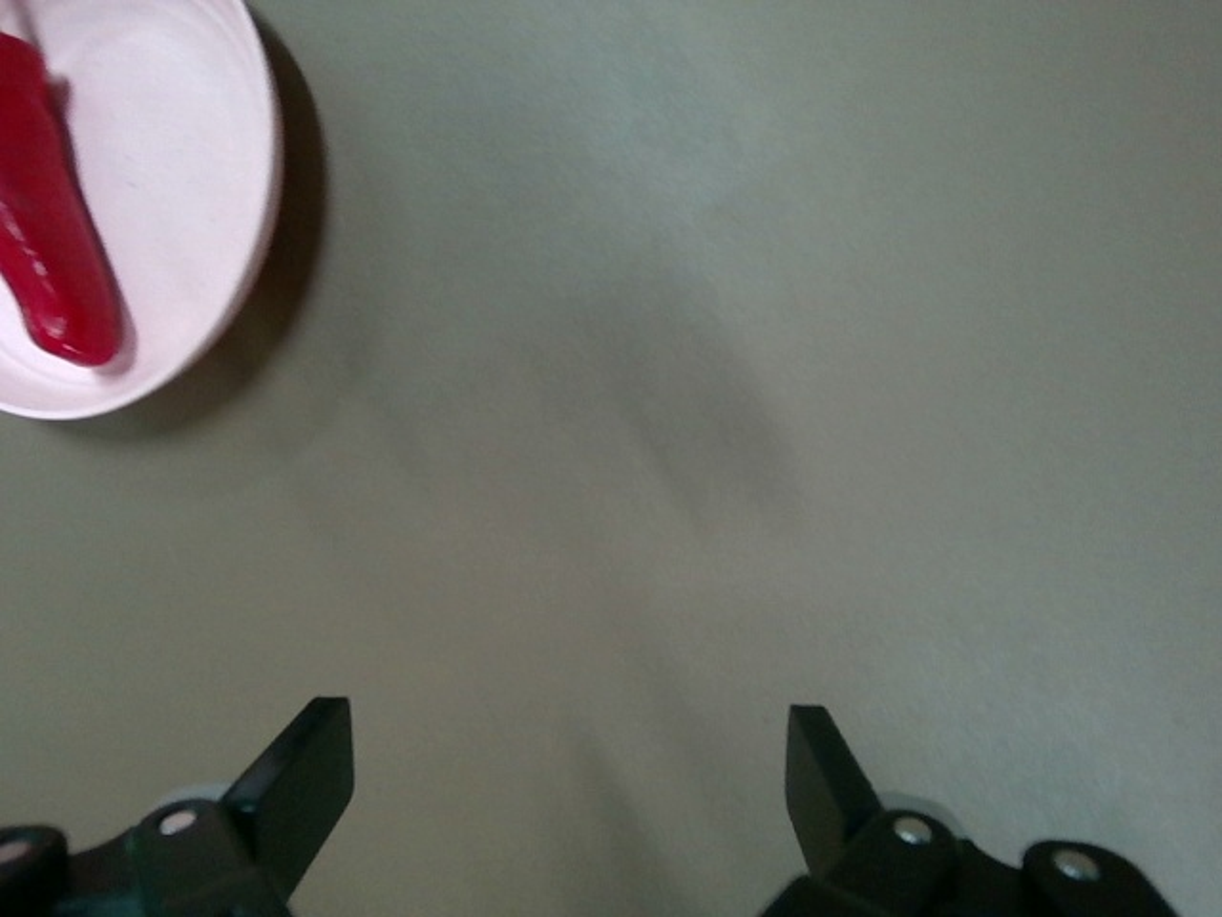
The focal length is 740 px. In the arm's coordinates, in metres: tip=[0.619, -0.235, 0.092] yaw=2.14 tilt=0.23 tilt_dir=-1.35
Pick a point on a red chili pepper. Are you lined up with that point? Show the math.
Red chili pepper: at (52, 222)
Where the gripper would land: (647, 641)
Gap right in the picture ≈ -0.225 m
Gap up in the picture ≈ 0.159 m
Picture right, in the arm's axes = (cos(yaw), sin(yaw)) = (cos(2.14), sin(2.14)) = (-0.539, 0.842)
Picture up, in the arm's axes = (-sin(yaw), cos(yaw)) = (-0.842, -0.539)
Move = gap right × picture right + gap up × picture up = -0.225 × (-0.539, 0.842) + 0.159 × (-0.842, -0.539) = (-0.013, -0.275) m
Target = tip + move = (0.619, -0.235) + (-0.013, -0.275) = (0.606, -0.510) m
Distance to move = √((-0.013)² + (-0.275)²) = 0.275 m
Lined up (within 0.02 m)? 0.275 ≥ 0.02, so no
